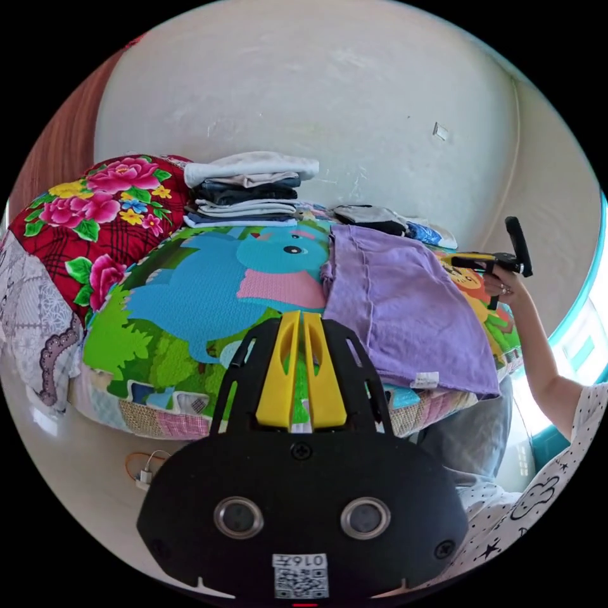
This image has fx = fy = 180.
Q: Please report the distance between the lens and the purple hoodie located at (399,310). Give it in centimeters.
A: about 32.7 cm
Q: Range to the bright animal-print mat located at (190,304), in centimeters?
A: about 29.8 cm
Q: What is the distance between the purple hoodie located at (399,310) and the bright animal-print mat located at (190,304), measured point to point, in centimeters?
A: about 40.7 cm
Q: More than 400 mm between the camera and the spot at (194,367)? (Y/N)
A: N
